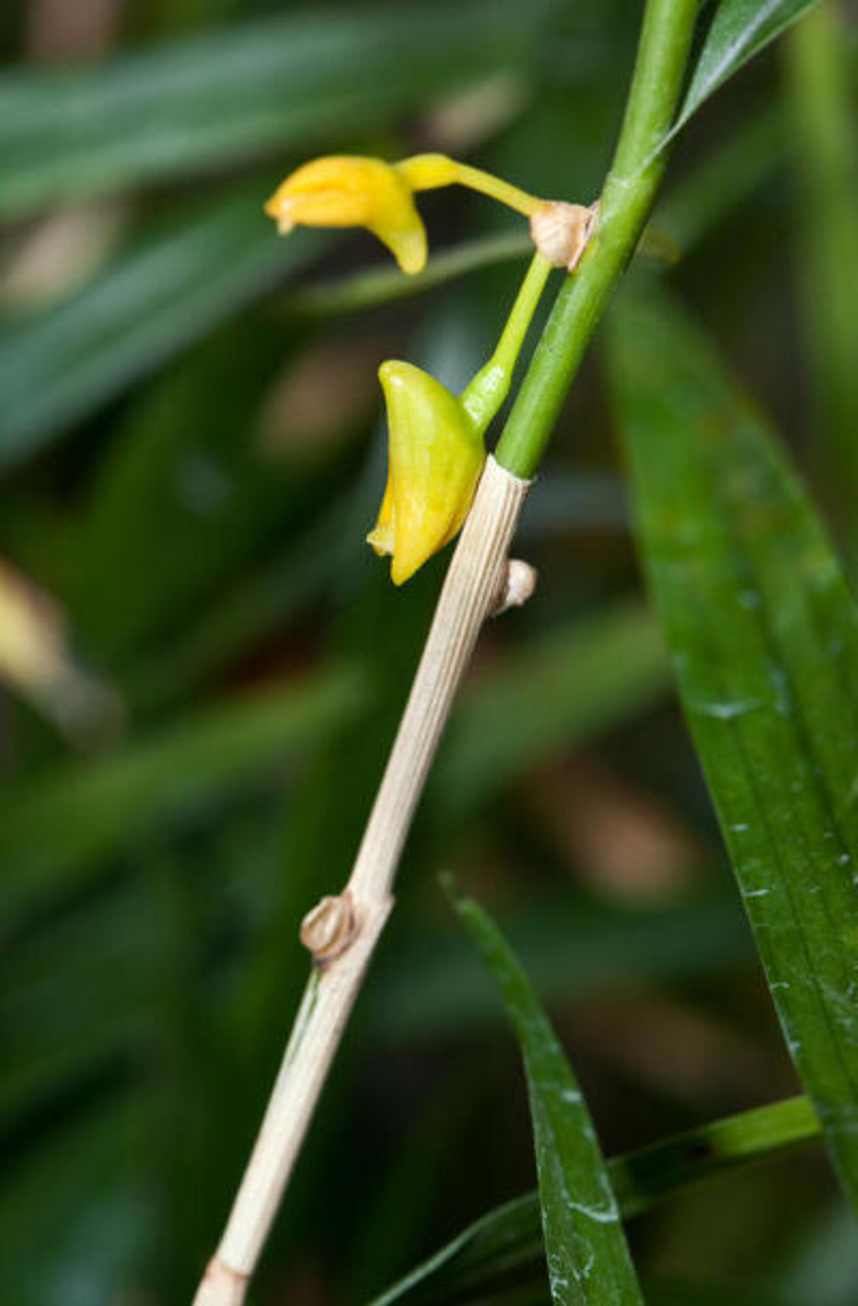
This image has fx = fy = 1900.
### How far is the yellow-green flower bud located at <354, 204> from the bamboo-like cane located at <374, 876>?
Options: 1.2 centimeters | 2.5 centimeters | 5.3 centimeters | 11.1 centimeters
5.3 centimeters

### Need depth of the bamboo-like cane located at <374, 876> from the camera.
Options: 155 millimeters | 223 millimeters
155 millimeters

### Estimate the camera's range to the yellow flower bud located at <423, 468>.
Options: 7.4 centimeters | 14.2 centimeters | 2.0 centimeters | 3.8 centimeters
14.2 centimeters

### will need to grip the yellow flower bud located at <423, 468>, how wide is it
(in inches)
0.3 inches.

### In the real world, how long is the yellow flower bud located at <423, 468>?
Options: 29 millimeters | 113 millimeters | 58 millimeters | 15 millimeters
15 millimeters

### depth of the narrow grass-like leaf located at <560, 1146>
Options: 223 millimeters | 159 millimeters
159 millimeters

